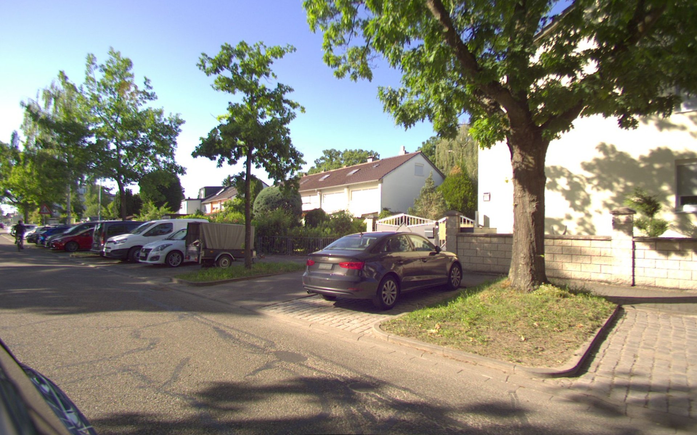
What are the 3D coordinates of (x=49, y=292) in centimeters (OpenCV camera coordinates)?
(-648, 163, 800)

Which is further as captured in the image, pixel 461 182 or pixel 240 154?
pixel 461 182

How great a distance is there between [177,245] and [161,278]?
318cm

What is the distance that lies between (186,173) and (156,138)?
2.41 meters

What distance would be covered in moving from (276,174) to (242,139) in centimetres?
238

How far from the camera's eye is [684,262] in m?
7.77

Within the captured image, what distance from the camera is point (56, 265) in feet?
45.9

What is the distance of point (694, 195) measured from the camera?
9909 millimetres

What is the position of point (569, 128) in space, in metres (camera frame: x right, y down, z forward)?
(3.63, -1.37, 5.81)

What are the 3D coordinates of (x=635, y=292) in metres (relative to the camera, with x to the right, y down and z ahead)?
(6.04, 1.53, 7.49)

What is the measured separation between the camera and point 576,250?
9.07 metres

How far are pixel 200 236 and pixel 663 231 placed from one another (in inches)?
519

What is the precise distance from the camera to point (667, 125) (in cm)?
1011

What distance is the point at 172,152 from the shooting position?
19.8 metres

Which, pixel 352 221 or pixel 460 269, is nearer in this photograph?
pixel 460 269

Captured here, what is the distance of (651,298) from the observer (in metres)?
6.99

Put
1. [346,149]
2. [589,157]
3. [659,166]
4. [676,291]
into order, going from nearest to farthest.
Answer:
[676,291], [659,166], [589,157], [346,149]

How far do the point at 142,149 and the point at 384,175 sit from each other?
733 inches

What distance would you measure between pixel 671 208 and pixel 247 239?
13.0 meters

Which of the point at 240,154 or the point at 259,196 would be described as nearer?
the point at 240,154

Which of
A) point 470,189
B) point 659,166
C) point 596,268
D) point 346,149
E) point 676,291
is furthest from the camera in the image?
point 346,149

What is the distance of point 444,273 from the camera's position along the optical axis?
8221 mm

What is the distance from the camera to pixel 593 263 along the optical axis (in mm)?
8844
